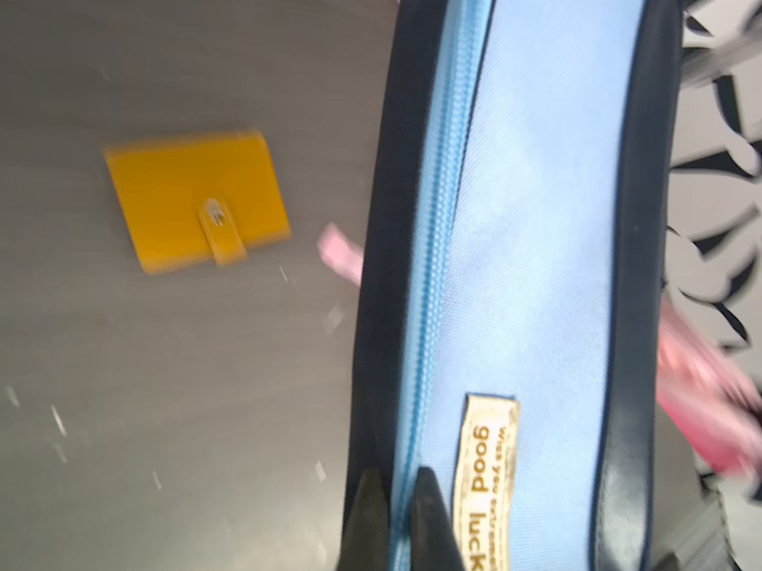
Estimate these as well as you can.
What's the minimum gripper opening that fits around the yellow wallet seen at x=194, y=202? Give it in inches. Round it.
4
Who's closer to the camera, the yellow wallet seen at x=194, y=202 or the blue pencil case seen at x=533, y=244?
blue pencil case
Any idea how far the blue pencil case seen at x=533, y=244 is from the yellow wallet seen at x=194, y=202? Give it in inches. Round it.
10
